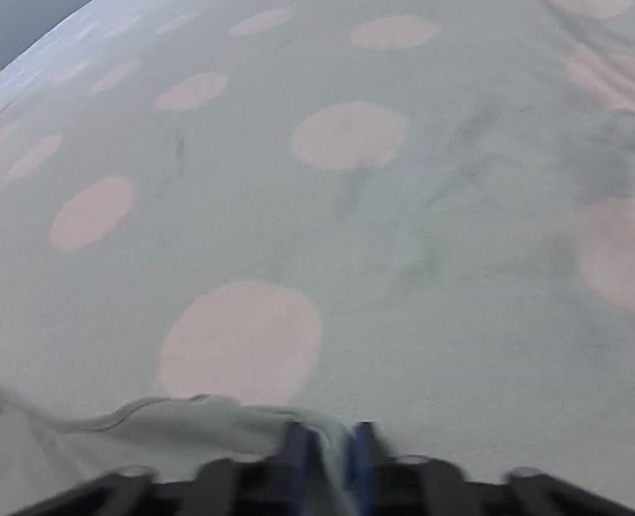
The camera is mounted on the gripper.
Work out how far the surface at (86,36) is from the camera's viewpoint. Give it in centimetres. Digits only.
82.8
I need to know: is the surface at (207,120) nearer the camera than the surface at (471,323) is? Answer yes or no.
No
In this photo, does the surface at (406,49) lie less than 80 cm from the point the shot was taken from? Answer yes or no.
Yes
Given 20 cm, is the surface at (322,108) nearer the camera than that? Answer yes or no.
No
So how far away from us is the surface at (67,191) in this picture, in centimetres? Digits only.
36.9
